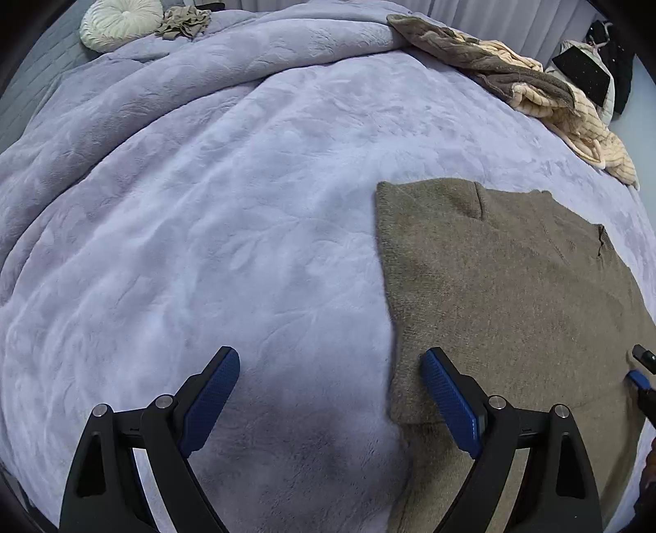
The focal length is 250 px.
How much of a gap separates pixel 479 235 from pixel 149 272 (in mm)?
234

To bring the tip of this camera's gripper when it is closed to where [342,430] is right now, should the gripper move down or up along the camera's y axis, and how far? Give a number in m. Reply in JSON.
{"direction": "down", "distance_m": 0.046}

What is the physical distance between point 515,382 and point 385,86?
12.97 inches

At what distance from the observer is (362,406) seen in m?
0.123

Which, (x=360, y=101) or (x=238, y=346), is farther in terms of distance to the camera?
(x=360, y=101)

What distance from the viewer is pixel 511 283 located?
0.149 metres

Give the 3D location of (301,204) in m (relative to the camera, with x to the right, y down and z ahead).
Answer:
(-0.019, -0.051, 0.166)

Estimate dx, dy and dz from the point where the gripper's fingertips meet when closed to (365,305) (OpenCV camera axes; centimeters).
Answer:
(2.1, -1.9, 1.4)

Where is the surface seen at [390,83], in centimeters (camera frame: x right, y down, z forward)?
(7.7, -24.8, 24.4)

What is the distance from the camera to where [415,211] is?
0.531 feet

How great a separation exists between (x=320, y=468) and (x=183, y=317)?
11.6cm

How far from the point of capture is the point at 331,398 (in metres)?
0.124

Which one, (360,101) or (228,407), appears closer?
(228,407)

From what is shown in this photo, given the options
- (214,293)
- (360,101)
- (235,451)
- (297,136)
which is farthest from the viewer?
(360,101)

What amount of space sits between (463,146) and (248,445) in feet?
0.982

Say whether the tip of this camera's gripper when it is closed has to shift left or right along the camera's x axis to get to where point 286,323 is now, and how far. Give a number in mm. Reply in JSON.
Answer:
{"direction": "left", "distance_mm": 23}

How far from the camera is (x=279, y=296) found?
14.2 centimetres

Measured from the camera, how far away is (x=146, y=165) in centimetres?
18.2

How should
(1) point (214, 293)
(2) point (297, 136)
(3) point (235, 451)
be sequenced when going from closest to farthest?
(3) point (235, 451) → (1) point (214, 293) → (2) point (297, 136)

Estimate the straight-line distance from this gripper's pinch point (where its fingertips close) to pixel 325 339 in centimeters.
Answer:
0.6

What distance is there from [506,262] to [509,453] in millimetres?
152

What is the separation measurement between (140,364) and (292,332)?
102mm

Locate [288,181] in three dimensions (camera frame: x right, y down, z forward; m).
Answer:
(-0.030, -0.070, 0.172)

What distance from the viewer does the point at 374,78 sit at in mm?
248

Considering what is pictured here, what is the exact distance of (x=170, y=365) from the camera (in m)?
0.120

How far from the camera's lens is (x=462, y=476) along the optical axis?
3.86 inches

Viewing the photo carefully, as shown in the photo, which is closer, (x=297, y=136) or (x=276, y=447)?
(x=276, y=447)
